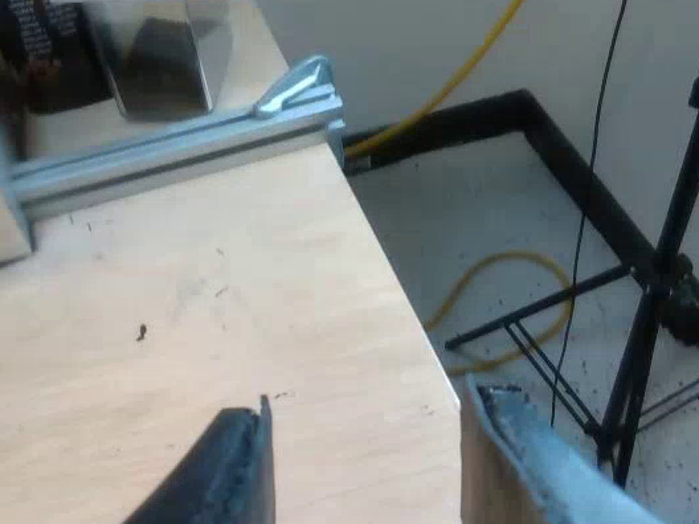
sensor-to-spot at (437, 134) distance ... 1.83 m
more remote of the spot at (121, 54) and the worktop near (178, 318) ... the spot at (121, 54)
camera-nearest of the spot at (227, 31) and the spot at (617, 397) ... the spot at (227, 31)
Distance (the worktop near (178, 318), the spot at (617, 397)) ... 0.74 m
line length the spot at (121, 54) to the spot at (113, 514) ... 0.35 m
